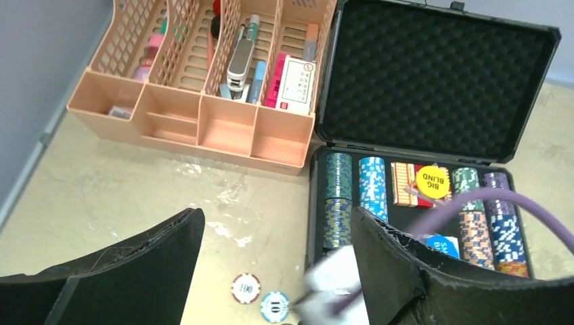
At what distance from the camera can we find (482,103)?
46.5 cm

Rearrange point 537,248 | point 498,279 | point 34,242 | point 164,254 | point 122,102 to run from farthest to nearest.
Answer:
1. point 537,248
2. point 122,102
3. point 34,242
4. point 164,254
5. point 498,279

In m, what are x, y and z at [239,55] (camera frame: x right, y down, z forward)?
(-0.088, -0.185, 0.488)

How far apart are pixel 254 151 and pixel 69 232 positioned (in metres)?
0.286

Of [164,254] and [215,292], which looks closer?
[164,254]

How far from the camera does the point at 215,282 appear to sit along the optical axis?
0.406m

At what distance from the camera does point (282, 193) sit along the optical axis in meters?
0.465

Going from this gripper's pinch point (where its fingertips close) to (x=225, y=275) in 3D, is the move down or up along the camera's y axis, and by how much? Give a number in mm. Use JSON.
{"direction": "down", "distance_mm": 131}

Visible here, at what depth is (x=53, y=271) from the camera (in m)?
0.069

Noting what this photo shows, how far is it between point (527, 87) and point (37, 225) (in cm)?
75.7

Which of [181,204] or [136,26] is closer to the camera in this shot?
[181,204]

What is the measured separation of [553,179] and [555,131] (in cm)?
11.5

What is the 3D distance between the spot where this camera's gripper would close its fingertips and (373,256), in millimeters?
56

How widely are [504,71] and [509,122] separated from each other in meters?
0.085

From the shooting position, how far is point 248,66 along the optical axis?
48.7 centimetres

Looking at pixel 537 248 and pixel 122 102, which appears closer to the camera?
pixel 122 102

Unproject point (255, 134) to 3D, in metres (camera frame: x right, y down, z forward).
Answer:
(-0.055, -0.047, 0.447)

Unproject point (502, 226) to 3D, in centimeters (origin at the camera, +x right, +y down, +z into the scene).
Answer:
(31.2, 9.0, 42.6)

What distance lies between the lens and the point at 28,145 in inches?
17.39

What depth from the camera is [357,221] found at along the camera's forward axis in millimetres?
134

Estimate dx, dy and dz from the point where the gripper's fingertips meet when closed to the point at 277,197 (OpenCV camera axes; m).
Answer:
(-0.015, 0.026, 0.313)

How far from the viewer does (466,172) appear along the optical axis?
0.446 metres

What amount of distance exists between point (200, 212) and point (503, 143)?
531mm

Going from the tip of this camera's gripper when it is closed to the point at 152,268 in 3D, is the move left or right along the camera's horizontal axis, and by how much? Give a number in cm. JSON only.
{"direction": "left", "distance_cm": 3.7}

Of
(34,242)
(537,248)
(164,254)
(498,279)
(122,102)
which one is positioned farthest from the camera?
(537,248)

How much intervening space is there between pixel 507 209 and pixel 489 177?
0.175 feet

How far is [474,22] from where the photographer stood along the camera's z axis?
41.4cm
